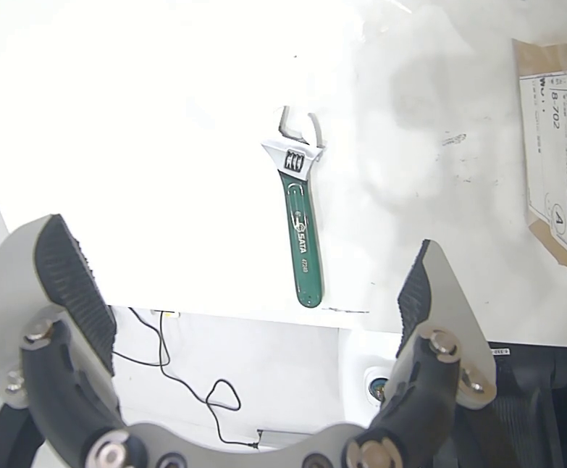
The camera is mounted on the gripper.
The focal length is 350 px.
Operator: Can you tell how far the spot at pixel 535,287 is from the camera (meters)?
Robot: about 0.242 m
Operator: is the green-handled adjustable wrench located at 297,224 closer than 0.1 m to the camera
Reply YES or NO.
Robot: NO
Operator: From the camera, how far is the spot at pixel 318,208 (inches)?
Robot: about 10.1 in
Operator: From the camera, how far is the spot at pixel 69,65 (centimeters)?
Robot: about 25.2 cm
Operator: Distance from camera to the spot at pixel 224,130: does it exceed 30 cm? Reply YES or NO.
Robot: NO
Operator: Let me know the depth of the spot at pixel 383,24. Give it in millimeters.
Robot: about 200 mm
